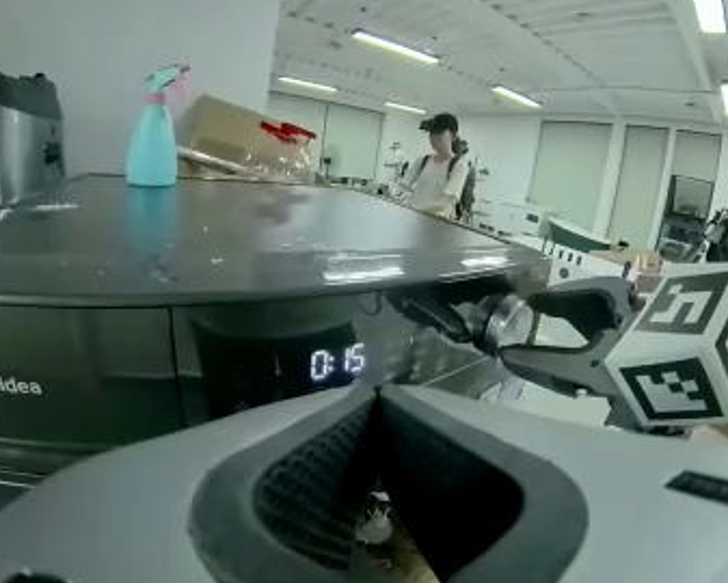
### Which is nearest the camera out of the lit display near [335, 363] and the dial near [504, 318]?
the lit display

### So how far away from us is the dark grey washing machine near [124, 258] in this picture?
approximately 0.190 m

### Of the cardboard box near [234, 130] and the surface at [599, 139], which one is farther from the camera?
the surface at [599, 139]

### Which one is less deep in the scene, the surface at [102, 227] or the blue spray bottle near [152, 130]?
the surface at [102, 227]

